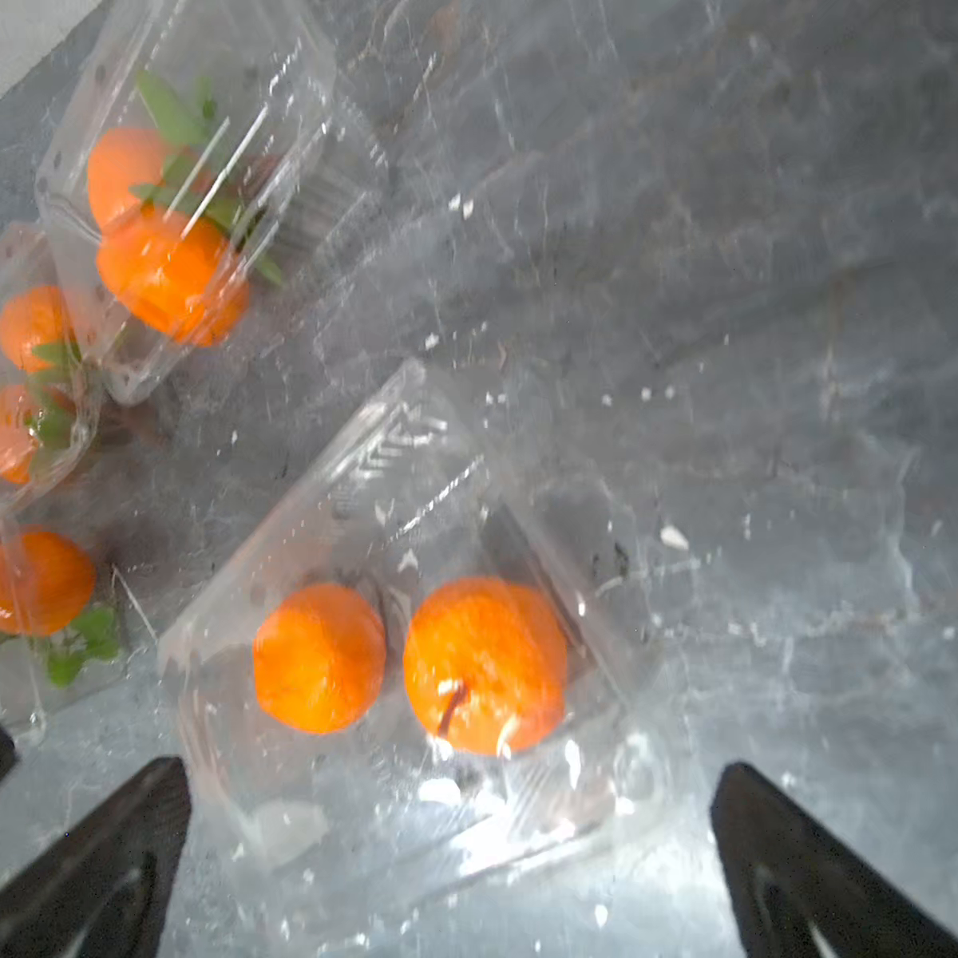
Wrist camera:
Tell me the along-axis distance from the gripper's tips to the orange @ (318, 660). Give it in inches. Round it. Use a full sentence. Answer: Moving straight along its axis, the tool tip reaches the level of the orange @ (318, 660) after 4 in.
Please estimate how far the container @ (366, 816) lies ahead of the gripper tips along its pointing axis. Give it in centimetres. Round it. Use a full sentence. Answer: Depth-wise, along the approach, the container @ (366, 816) lies in front of the fingers by 10 cm.
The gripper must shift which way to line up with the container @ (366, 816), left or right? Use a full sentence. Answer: In the photo, the container @ (366, 816) is found to the left of the gripper.
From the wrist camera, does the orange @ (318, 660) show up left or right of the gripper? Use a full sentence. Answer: From the hand's current position, the orange @ (318, 660) is to the left.
